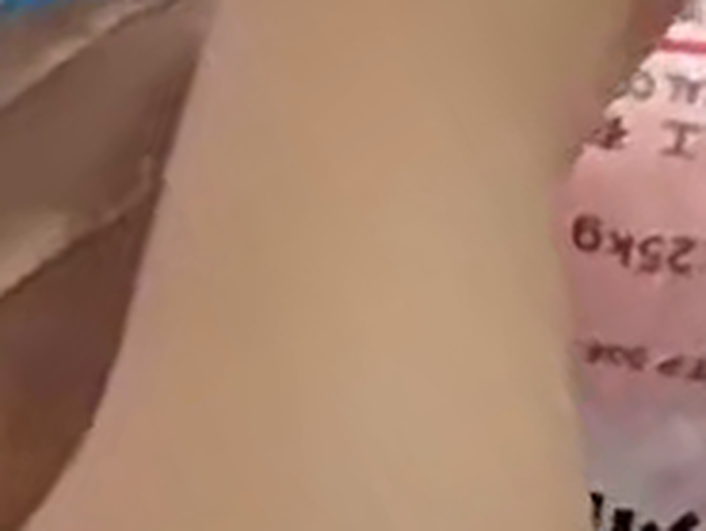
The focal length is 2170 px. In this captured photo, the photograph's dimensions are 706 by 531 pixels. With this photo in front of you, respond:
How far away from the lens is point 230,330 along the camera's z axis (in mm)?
235

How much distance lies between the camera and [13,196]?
1.309ft

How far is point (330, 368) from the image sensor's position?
226 millimetres

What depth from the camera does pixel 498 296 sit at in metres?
0.23

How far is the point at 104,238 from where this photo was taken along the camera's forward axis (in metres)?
0.39

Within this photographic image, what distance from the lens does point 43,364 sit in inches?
14.50

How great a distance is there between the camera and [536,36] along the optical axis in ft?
0.91

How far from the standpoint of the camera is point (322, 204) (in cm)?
25.3
